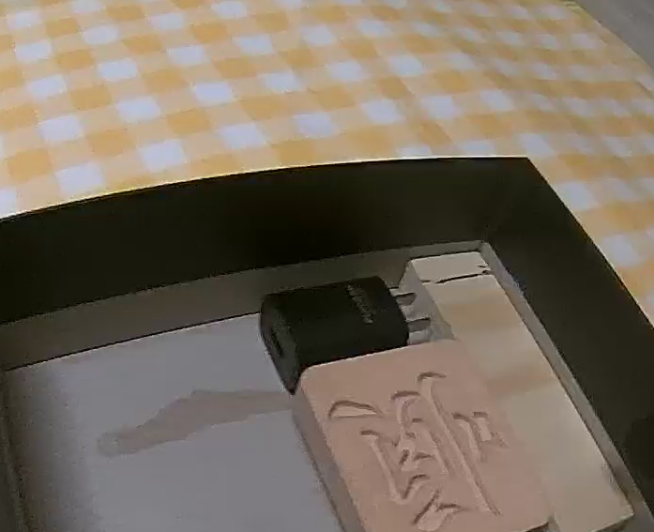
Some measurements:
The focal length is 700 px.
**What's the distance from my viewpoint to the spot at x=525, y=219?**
From the lens, the spot at x=525, y=219 is about 26.0 cm away.

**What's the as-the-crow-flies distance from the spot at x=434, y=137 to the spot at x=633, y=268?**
The spot at x=434, y=137 and the spot at x=633, y=268 are 12.4 cm apart.

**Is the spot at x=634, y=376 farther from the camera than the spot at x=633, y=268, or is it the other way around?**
Between the spot at x=634, y=376 and the spot at x=633, y=268, the greater distance from the camera belongs to the spot at x=633, y=268.

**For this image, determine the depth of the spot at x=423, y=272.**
The depth of the spot at x=423, y=272 is 27.3 cm.

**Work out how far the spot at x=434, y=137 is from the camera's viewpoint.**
From where the picture was taken, the spot at x=434, y=137 is about 37.0 cm away.

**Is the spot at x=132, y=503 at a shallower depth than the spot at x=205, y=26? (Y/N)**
Y

